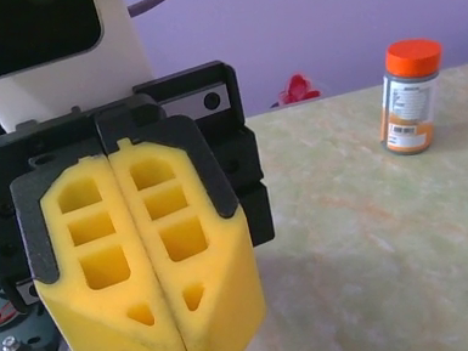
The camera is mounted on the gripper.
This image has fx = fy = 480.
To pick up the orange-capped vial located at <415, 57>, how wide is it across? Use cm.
5.0 centimeters
